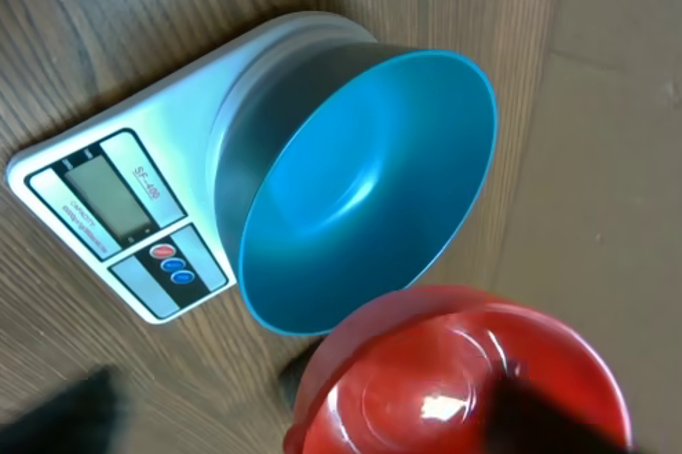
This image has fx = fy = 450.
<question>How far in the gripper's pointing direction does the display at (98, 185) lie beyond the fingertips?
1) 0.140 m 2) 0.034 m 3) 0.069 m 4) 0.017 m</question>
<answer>1</answer>
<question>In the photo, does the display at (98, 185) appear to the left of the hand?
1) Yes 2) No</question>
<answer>1</answer>
